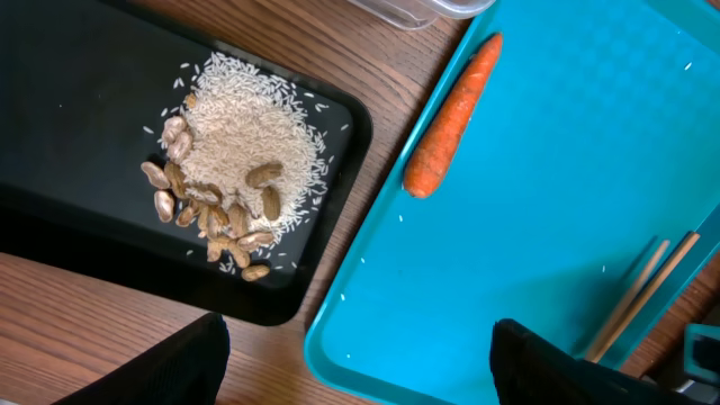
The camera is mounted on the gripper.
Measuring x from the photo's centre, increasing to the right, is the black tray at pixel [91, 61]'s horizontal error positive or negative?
Negative
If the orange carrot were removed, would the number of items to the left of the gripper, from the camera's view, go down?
No
